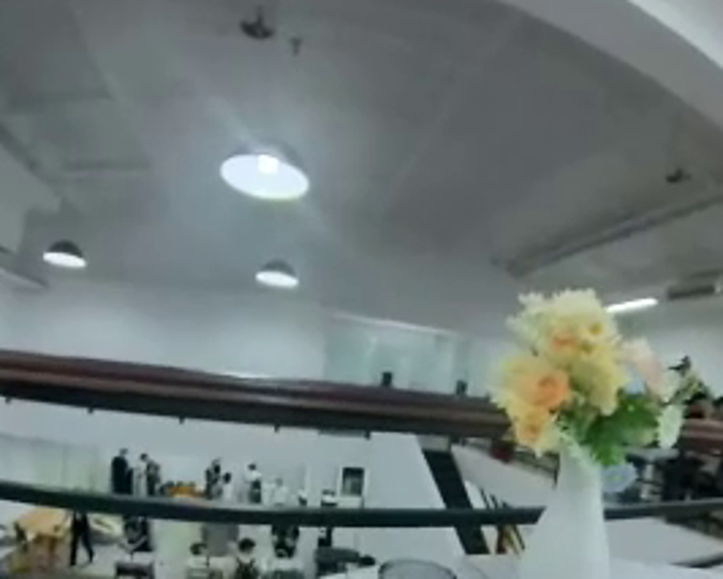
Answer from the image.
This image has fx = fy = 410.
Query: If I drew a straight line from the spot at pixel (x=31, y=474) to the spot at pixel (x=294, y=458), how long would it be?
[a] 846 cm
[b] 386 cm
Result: b
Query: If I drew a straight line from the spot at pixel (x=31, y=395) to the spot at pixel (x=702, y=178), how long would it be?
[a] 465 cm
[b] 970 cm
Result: a
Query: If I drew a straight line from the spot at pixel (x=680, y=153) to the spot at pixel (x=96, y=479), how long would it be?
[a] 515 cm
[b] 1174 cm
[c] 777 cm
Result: c
